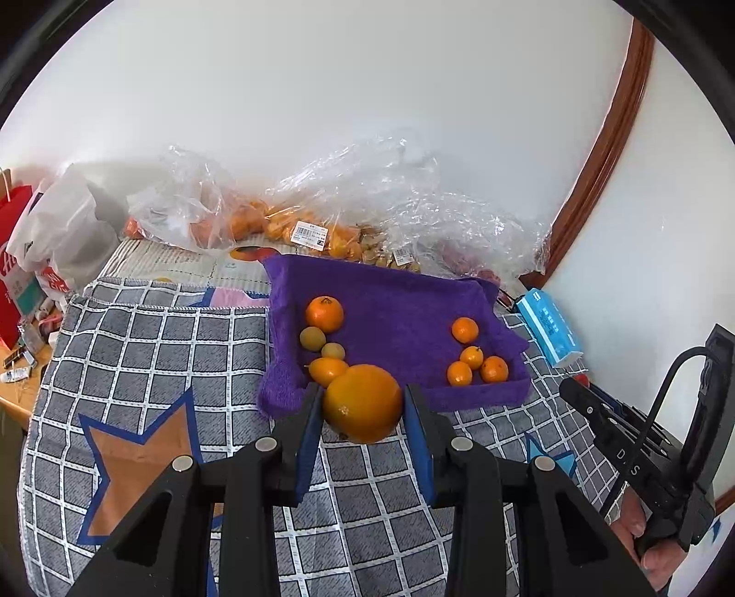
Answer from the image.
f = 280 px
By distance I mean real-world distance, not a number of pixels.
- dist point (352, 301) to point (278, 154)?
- About 11.3 inches
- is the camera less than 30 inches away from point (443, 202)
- Yep
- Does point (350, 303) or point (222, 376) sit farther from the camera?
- Point (350, 303)
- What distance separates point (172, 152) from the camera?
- About 9.0 inches
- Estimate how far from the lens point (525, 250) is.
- About 21.5 inches
